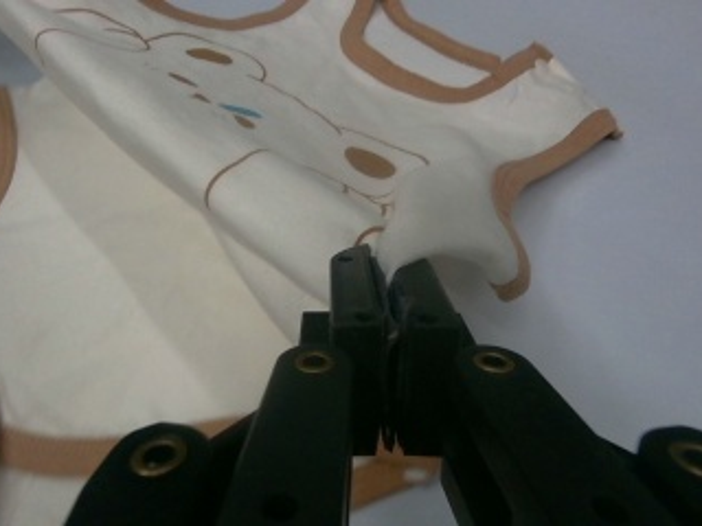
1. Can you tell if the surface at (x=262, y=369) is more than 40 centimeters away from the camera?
Nope.
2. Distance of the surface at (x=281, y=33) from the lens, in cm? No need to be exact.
28 centimeters.
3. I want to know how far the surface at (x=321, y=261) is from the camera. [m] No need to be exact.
0.12 meters.
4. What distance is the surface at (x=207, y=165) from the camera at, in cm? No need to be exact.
13 centimeters.
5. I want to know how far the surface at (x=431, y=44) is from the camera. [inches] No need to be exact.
11 inches.
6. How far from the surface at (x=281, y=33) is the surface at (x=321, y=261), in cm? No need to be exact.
22 centimeters.
